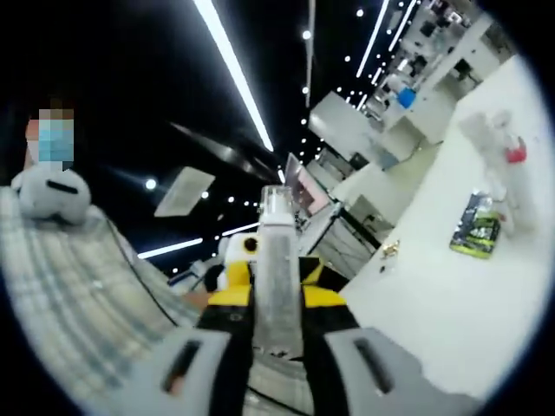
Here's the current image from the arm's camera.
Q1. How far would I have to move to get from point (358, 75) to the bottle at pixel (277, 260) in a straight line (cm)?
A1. 628.5 cm

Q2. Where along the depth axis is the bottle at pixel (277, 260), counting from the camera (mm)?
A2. Close to 107 mm.

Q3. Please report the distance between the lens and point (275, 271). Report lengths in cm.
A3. It's about 10.3 cm away.

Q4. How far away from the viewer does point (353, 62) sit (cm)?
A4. It's 361.8 cm away.

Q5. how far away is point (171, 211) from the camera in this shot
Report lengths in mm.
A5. It's 2600 mm away.

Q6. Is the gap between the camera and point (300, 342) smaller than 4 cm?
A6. no

